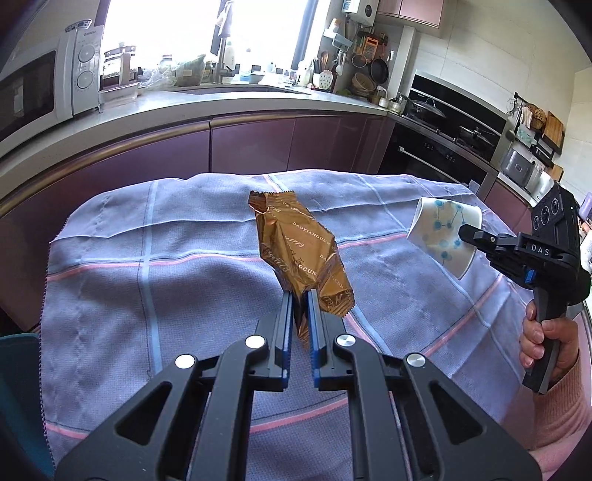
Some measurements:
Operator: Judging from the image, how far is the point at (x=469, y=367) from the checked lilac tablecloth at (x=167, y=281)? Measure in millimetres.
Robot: ~293 mm
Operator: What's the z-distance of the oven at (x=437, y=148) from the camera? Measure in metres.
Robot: The oven at (x=437, y=148) sits about 1.269 m away.
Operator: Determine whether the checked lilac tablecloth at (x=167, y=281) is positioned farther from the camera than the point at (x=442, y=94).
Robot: no
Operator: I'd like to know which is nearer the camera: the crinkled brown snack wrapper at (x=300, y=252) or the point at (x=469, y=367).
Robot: The crinkled brown snack wrapper at (x=300, y=252) is the nearer one.
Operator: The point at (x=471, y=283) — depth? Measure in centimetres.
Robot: It's 24.8 cm away.
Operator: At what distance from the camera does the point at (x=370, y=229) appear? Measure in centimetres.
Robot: That's 29.1 cm.
